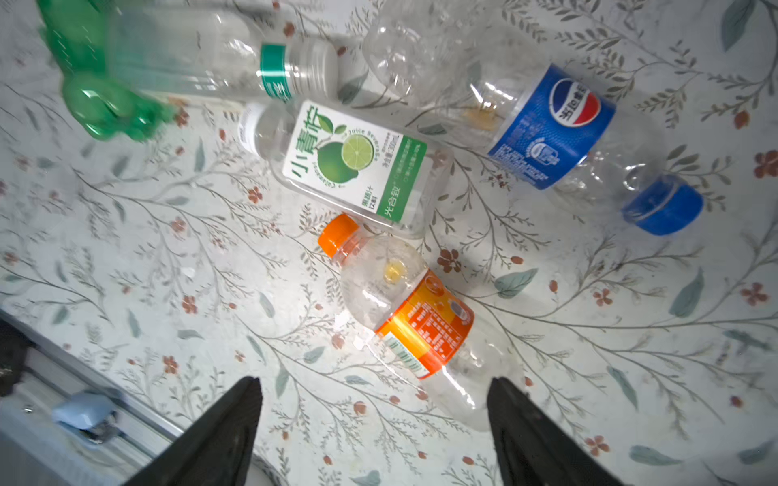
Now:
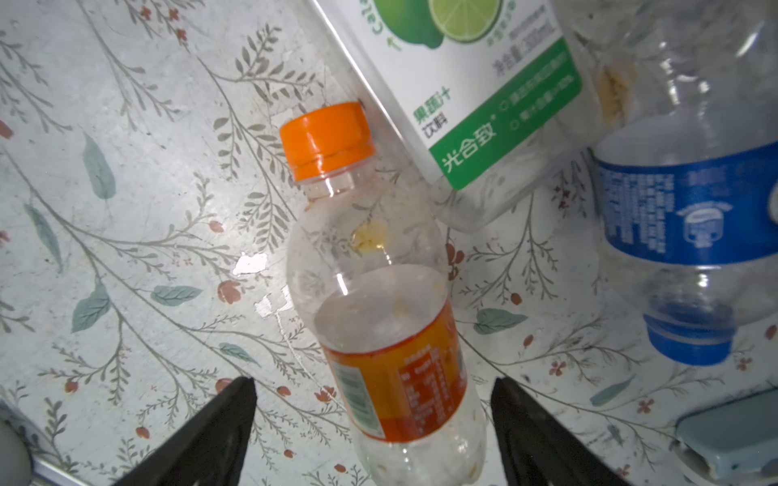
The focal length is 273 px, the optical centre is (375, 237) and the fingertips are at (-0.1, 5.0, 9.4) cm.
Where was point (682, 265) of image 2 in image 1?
[560, 179]
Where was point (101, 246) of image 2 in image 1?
[276, 342]
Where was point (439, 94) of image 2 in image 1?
[368, 190]
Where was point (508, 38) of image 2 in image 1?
[382, 152]
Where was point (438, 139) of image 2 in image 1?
[377, 207]
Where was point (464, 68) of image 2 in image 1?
[372, 174]
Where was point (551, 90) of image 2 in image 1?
[413, 156]
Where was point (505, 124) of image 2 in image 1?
[401, 182]
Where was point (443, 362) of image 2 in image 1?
[436, 310]
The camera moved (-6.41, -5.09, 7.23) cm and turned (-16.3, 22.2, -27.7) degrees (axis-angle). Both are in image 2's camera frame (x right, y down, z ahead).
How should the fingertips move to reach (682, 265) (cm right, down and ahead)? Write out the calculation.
Match in image 1: (560, 179)
Lens distortion: small
With the camera's turn undone = (560, 179) rotated by (16.3, -22.2, 27.7) degrees = (463, 173)
Parallax in x = 463 - 682 = -219 px
Pixels from centre = 463 - 375 = 88 px
Depth = (focal length · move right - pixels from centre · move ahead) / parallax = (273 · (-6.41) - 88 · 7.23) / (-219) = (-1749.93 - 636.24) / (-219) = -2386.17 / (-219) = 10.9 cm
Right of the camera = (x - centre x) · depth / focal length = (682 - 375) · 10.9 / 273 = 12.3 cm
Down from the camera = (y - centre y) · depth / focal length = (265 - 237) · 10.9 / 273 = 1.1 cm
Offset = (right, down, depth) - fingertips = (12.3, 1.1, 10.9) - (-0.1, 5.0, 9.4) = (12.4, -3.9, 1.5) cm
Would the fingertips close on that exact spot? no
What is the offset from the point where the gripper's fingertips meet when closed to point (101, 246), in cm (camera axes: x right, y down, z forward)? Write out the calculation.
Match in image 1: (276, 342)
Lens distortion: small, but non-square pixels can throw off triangulation
Depth ≈ 12.8 cm
Right of the camera = (x - centre x) · depth / focal length = (101 - 375) · 12.8 / 273 = -12.8 cm
Down from the camera = (y - centre y) · depth / focal length = (246 - 237) · 12.8 / 273 = 0.4 cm
Offset = (right, down, depth) - fingertips = (-12.8, 0.4, 12.8) - (-0.1, 5.0, 9.4) = (-12.7, -4.6, 3.4) cm
Would the fingertips close on that exact spot? no
